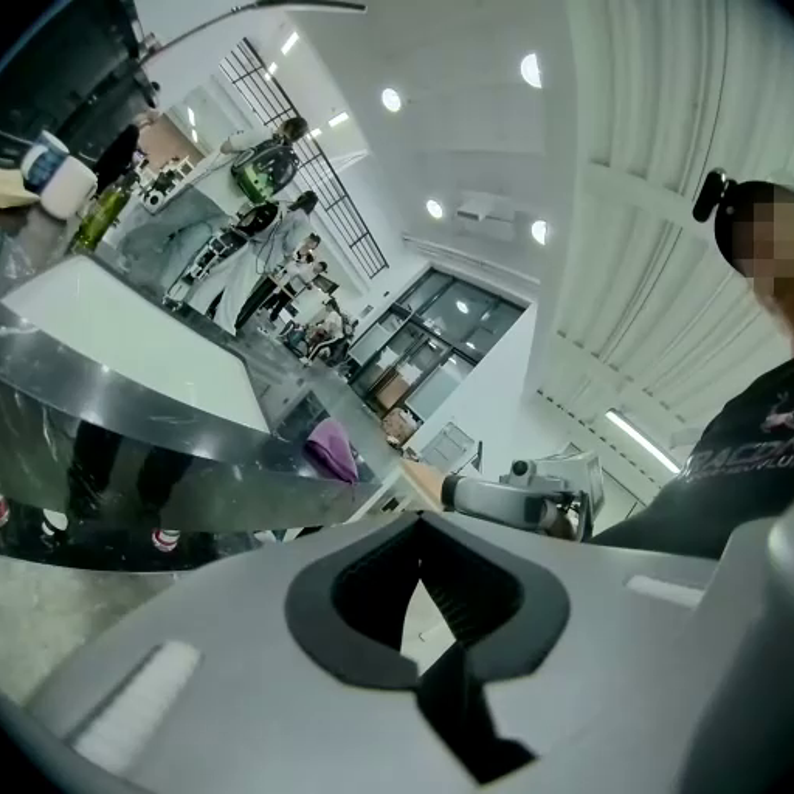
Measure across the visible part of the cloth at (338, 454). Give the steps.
True size ≈ 12.5 cm
Edges: (313, 429), (357, 473)
Apparent size = sqrt((357 - 313)^2 + (473 - 429)^2) = 62 px
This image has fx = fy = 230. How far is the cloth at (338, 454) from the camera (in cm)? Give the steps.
Distance = focal length * true size / apparent size = 230 * 12.5 / 62 = 46.4 cm
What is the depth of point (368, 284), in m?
6.32
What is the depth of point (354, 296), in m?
6.34
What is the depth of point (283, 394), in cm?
52.4
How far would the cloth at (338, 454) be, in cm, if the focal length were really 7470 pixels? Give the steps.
Distance = focal length * true size / apparent size = 7470 * 12.5 / 62 = 1506.0 cm
